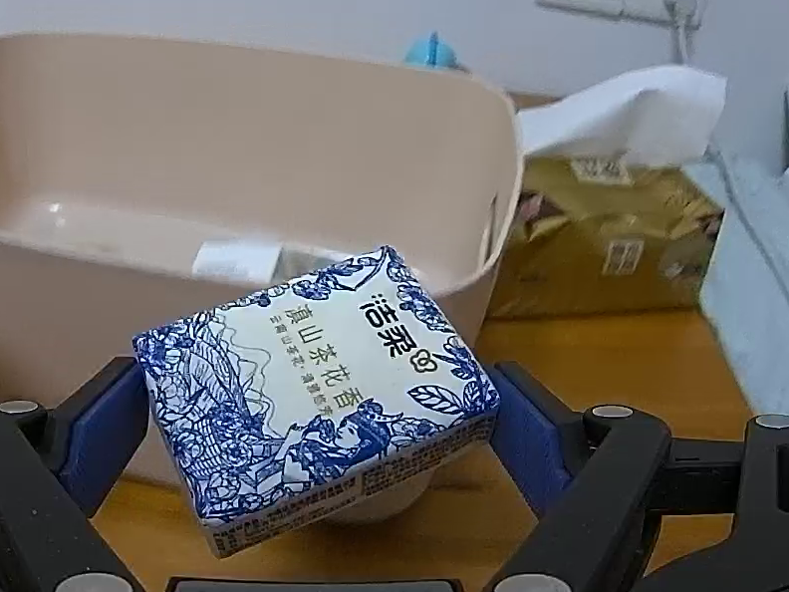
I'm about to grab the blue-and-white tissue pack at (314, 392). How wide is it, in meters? 0.057 meters
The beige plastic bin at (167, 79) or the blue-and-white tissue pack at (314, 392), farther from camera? The beige plastic bin
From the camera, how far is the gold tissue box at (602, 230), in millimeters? 356 millimeters
